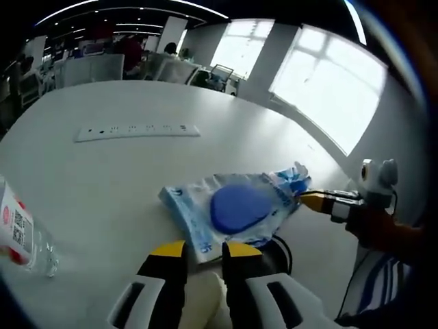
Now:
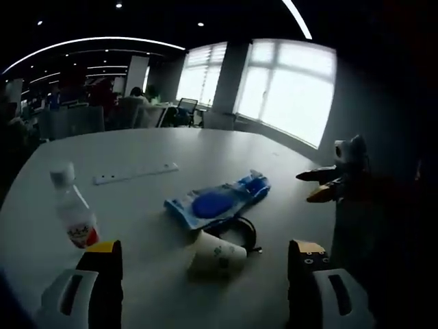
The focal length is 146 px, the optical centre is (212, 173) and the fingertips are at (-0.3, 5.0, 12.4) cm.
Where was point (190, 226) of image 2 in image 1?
[197, 253]
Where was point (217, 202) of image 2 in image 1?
[249, 205]
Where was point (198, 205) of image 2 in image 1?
[217, 206]
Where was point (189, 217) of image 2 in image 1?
[198, 230]
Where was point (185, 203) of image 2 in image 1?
[198, 198]
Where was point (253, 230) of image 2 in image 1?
[289, 266]
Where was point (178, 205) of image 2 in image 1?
[185, 199]
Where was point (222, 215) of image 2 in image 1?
[253, 230]
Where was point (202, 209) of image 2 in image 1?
[226, 214]
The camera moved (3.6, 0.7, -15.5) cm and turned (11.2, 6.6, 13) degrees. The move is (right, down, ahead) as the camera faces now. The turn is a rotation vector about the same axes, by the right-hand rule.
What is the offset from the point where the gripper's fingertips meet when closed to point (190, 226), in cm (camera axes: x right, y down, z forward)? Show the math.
In image 1: (197, 253)
Lens distortion: significant, but it mostly cancels in the depth
With the camera's turn undone = (197, 253) rotated by (-11.2, -6.6, -13) degrees = (201, 300)
Parallax in y = 300 - 226 = 74 px
Pixels from centre = 300 - 173 = 127 px
Depth = (focal length * move down - pixels from centre * move ahead) / parallax = (146 * 0.7 - 127 * (-15.5)) / 74 = (102.2 - (-1968.5)) / 74 = 2070.7 / 74 = 28.0 cm
Right of the camera ≈ -4.5 cm
Down from the camera ≈ 10.7 cm
From the fingertips = (right, down, depth) - fingertips = (-4.5, 10.7, 28.0) - (-0.3, 5.0, 12.4) = (-4.2, 5.7, 15.6) cm
Between the fingers? no
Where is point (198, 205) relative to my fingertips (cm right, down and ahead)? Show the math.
In image 1: (217, 206)
Lens distortion: small
With the camera's turn undone = (217, 206) rotated by (-11.2, -6.6, -13) degrees = (211, 237)
Parallax in y = 237 - 205 = 32 px
Pixels from centre = 237 - 173 = 64 px
Depth = (focal length * move down - pixels from centre * move ahead) / parallax = (146 * 0.7 - 64 * (-15.5)) / 32 = (102.2 - (-992)) / 32 = 1094.2 / 32 = 34.2 cm
Right of the camera ≈ -3.5 cm
Down from the camera ≈ 7.7 cm
From the fingertips = (right, down, depth) - fingertips = (-3.5, 7.7, 34.2) - (-0.3, 5.0, 12.4) = (-3.2, 2.7, 21.8) cm
Between the fingers? no
